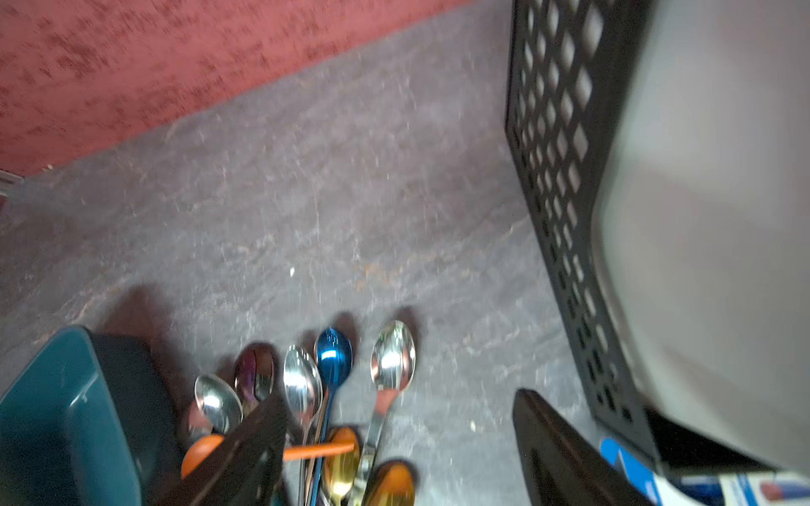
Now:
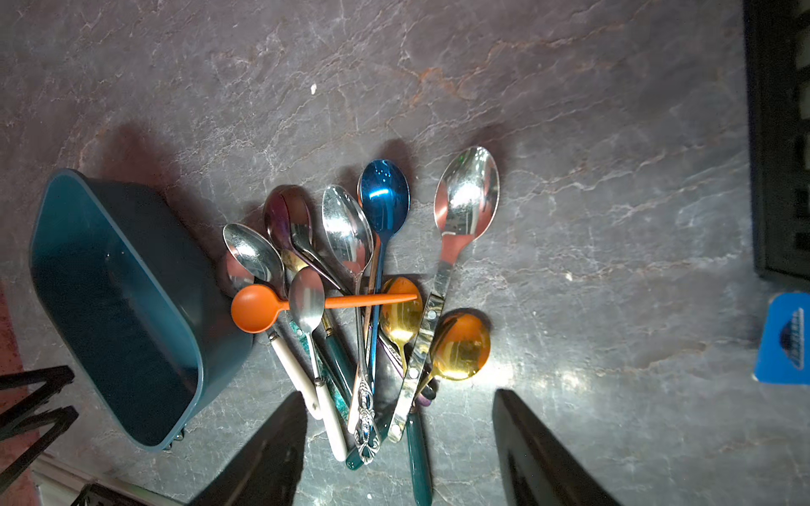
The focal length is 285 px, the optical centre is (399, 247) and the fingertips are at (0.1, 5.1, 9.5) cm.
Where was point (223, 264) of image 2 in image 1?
[186, 414]
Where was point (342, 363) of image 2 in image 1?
out of view
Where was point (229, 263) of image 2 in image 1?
[192, 413]
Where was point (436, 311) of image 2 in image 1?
[369, 460]
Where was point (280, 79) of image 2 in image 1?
[269, 263]
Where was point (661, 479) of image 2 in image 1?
out of view
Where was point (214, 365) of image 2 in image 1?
out of view
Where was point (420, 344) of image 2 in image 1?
[354, 497]
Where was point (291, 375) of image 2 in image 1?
out of view
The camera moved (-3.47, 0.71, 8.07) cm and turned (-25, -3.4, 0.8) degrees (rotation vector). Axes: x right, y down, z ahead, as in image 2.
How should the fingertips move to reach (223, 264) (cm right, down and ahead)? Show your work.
In image 1: (186, 414)
Lens distortion: small, but non-square pixels can throw off triangulation
Depth ≈ 28.2 cm
Right of the camera = (x - centre x) × depth / focal length = (223 - 399) × 28.2 / 285 = -17.4 cm
Down from the camera = (y - centre y) × depth / focal length = (264 - 247) × 28.2 / 285 = 1.7 cm
Offset = (right, down, depth) - fingertips = (-17.4, 1.7, 28.2) - (0.1, 5.1, 9.5) = (-17.5, -3.4, 18.7) cm
If I closed now, would that point be between the fingertips? no
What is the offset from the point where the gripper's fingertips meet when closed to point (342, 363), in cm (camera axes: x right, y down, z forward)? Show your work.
In image 1: out of view, so can't triangulate
Depth ≈ 24.7 cm
Right of the camera ≈ -5.0 cm
Down from the camera ≈ 9.4 cm
Offset = (right, down, depth) - fingertips = (-5.0, 9.4, 24.7) - (0.1, 5.1, 9.5) = (-5.1, 4.3, 15.2) cm
If I closed now, would that point be between the fingertips? no
